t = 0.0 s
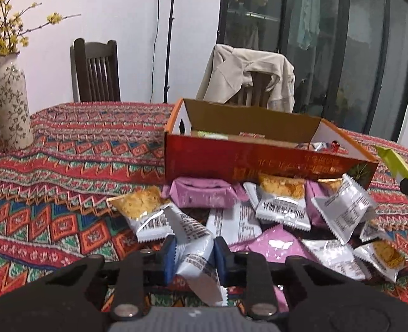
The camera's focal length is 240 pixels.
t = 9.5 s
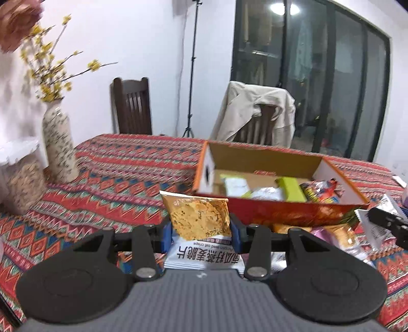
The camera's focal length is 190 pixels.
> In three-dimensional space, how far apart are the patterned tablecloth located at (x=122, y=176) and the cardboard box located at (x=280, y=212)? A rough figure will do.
0.34 m
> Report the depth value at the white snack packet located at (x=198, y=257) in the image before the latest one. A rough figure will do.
0.12 m
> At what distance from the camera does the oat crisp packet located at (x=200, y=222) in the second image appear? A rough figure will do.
0.13 m
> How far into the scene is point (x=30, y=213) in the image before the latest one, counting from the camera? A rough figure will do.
0.22 m
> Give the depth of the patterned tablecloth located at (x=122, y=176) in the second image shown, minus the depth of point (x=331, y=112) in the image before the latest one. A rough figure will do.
-1.69 m
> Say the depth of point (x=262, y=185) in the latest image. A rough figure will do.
0.43 m
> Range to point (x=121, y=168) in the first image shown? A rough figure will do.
0.33 m
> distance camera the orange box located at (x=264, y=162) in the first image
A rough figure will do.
0.30 m
